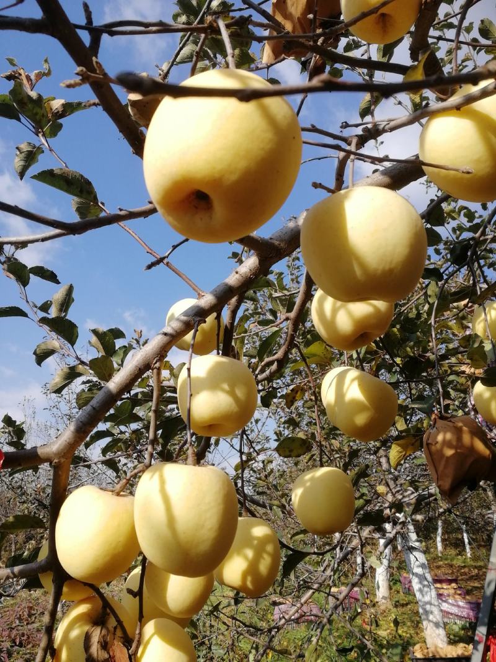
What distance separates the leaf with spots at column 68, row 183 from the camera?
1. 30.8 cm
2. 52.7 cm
2
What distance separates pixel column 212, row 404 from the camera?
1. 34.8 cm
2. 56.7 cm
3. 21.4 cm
2
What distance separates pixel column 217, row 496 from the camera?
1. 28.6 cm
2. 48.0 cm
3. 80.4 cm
2
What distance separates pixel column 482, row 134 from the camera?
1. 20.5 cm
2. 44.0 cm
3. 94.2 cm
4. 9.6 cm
2
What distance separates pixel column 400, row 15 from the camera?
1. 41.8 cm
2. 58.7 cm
2
